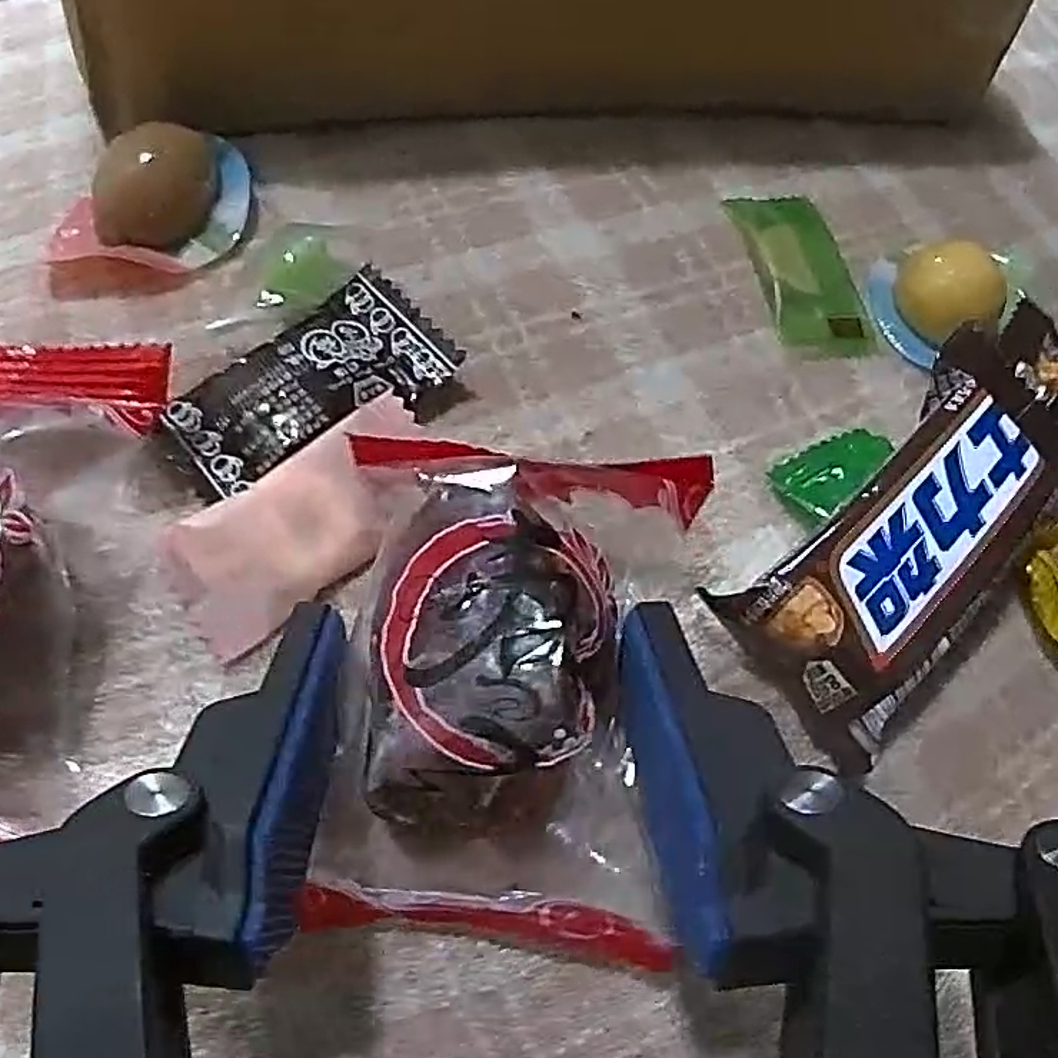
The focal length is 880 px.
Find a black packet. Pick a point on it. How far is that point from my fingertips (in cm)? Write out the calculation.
Where the fingertips would meet: pixel (481, 631), depth ≈ 13.1 cm
Black packet: pixel (308, 393), depth ≈ 14.5 cm
Forward = object depth - fingertip depth = 14.5 - 13.1 = 1.4 cm
Right of the fingertips ≈ -2.9 cm
Down from the fingertips ≈ -3.6 cm
Distance = sqrt(forward^2 + right^2 + down^2) = sqrt(1.4^2 + (-2.9)^2 + (-3.6)^2) = 4.8 cm
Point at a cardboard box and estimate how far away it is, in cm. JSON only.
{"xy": [528, 20], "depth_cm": 17.9}
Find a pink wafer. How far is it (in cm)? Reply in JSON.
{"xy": [278, 556], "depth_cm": 13.5}
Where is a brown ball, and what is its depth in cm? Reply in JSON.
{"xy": [152, 180], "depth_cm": 16.4}
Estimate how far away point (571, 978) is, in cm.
10.3
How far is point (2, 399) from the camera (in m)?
0.126
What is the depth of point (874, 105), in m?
0.221
